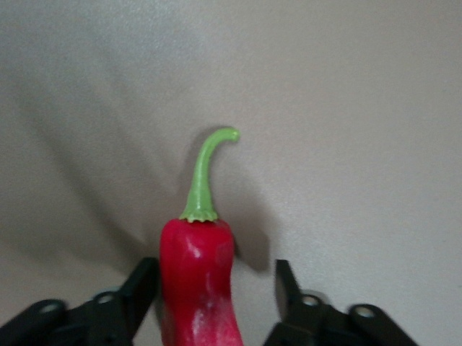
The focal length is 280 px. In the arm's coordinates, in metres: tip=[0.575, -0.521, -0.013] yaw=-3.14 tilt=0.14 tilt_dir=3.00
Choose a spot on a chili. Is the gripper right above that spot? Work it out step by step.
Chili: at (198, 281)
Where the gripper would land: (215, 281)
Offset right in the image ≈ -0.010 m
Offset up in the image ≈ 0.021 m
Image right, in the arm's axes = (cos(yaw), sin(yaw)) = (cos(-3.14), sin(-3.14)) = (-1.000, -0.002)
Image up, in the arm's axes = (-sin(yaw), cos(yaw)) = (0.002, -1.000)
Move = offset right × image right + offset up × image up = -0.010 × (-1.000, -0.002) + 0.021 × (0.002, -1.000) = (0.010, -0.021) m
Target = tip + move = (0.575, -0.521) + (0.010, -0.021) = (0.585, -0.542) m
Length of the move = √(0.010² + (-0.021)²) = 0.023 m
Lined up (within 0.02 m)? 0.023 ≥ 0.02, so no
